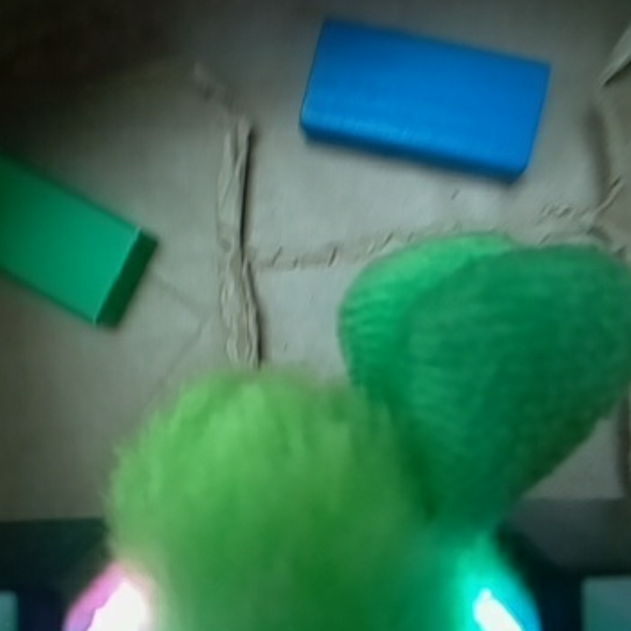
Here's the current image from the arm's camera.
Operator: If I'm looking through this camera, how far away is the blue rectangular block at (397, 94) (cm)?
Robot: About 15.7 centimetres.
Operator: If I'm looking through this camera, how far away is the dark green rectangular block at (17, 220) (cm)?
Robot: About 17.2 centimetres.
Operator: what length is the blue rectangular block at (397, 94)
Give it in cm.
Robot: About 6.1 centimetres.
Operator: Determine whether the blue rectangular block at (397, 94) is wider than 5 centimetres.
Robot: No.
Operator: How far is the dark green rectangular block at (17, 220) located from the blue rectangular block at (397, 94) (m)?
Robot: About 0.113 metres.
